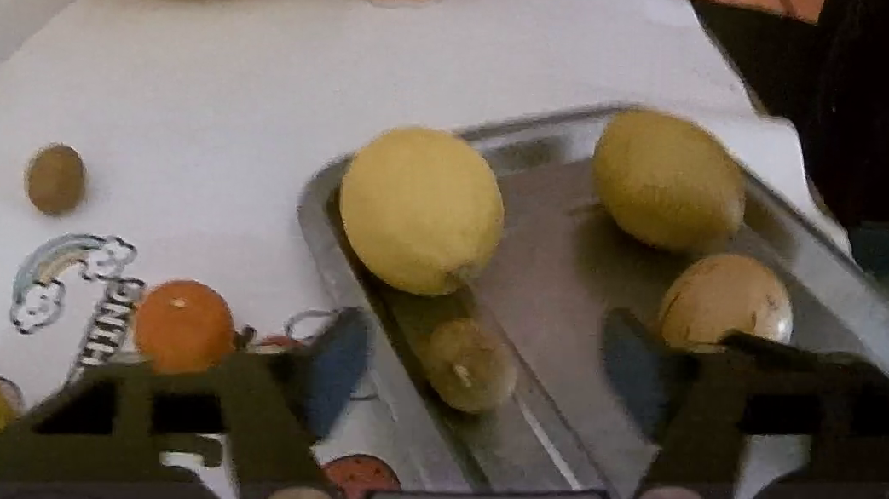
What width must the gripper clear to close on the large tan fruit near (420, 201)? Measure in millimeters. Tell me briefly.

Best guess: 53 mm.

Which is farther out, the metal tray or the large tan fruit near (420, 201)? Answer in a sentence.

It would be the metal tray.

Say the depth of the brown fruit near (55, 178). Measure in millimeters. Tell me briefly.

Looks like 213 mm.

